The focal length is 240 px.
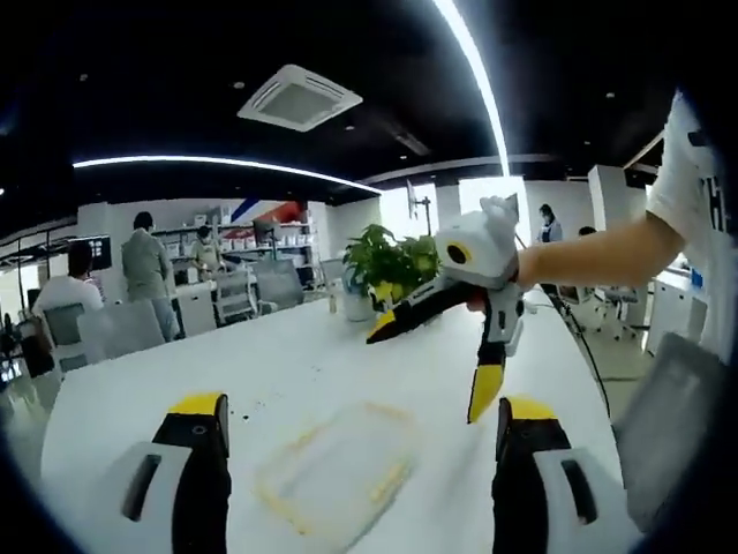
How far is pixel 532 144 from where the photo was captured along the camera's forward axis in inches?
126.47

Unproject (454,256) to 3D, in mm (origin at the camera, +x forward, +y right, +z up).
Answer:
(236, 91, 30)

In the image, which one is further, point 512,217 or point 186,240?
point 186,240

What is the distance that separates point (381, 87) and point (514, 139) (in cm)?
267.5

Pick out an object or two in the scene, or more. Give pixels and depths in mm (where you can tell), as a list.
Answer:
- white desk (287,369): 537 mm
- clear plastic food container (338,470)
- potted plant (385,268): 717 mm

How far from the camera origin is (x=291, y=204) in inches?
252.19

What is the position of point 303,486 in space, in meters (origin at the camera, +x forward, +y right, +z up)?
(0.214, -0.075, -0.242)

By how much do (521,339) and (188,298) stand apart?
3.027 meters

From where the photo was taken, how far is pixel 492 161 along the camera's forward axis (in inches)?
163.81

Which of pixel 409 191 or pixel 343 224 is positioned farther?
pixel 343 224

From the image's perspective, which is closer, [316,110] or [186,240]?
[316,110]

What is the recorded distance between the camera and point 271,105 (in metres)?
1.966

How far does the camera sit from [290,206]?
6398 mm

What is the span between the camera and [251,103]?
1.850 m

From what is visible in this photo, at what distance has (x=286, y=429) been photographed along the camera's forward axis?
0.325 metres

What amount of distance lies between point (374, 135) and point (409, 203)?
7.928ft

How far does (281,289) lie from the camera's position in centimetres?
231.3

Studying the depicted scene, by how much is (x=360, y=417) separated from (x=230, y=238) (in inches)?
250.91
